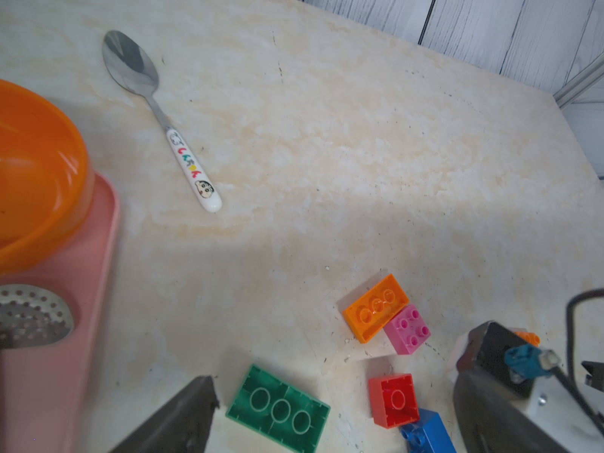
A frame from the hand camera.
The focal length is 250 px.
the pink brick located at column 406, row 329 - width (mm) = 37
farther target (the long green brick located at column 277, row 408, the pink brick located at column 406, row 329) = pink brick
